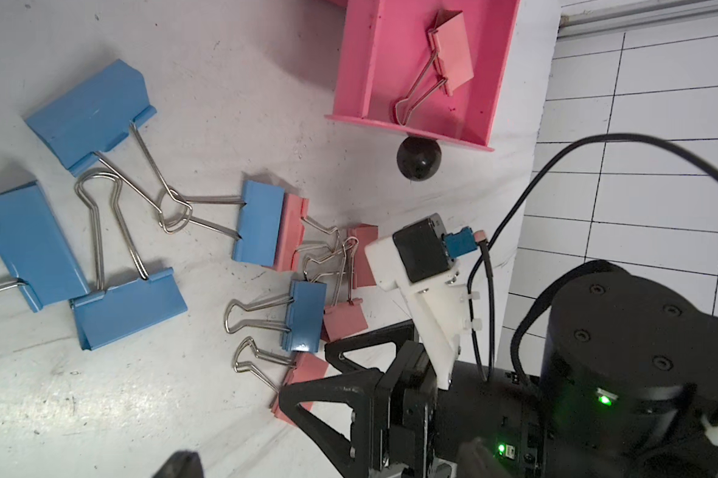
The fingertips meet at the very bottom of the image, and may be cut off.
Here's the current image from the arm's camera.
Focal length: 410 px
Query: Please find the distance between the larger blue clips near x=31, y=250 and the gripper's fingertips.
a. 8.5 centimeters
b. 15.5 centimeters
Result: b.
